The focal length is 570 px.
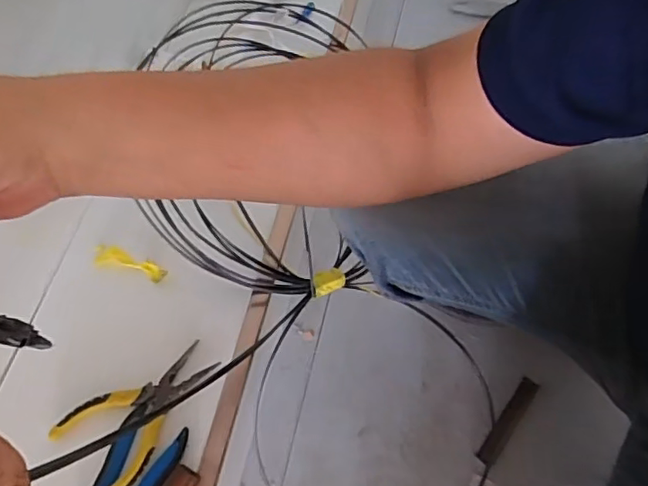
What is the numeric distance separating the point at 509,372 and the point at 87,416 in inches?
20.01

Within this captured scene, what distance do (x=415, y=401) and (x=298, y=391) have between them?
153mm

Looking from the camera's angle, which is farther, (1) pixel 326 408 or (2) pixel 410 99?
(1) pixel 326 408

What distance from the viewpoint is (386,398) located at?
754mm

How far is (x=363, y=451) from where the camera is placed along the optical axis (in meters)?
0.73

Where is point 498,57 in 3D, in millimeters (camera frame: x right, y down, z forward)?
(92, -98, 300)

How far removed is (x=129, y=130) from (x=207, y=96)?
0.05m

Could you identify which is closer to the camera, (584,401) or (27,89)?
(27,89)

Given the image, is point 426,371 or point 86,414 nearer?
point 86,414

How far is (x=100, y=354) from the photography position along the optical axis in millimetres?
585

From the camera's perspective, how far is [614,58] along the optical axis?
259 millimetres

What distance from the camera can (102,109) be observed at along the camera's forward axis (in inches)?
10.18

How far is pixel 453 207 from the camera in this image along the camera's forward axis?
0.43m

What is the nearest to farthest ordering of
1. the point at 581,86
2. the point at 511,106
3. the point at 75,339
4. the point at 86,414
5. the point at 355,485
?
1. the point at 581,86
2. the point at 511,106
3. the point at 86,414
4. the point at 75,339
5. the point at 355,485

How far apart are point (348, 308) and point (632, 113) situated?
0.53 meters

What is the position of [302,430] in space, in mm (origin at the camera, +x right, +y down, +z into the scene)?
(-29, 239, 735)

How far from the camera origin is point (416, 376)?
2.501 ft

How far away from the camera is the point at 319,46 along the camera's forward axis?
0.72 meters

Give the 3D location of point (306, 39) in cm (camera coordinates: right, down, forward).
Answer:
(-2.2, -26.0, 71.5)

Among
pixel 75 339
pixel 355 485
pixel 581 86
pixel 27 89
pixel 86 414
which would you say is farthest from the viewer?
pixel 355 485

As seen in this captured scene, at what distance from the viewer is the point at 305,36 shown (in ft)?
2.35

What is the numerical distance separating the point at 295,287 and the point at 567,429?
38.2 cm

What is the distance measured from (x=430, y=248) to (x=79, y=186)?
0.870 ft
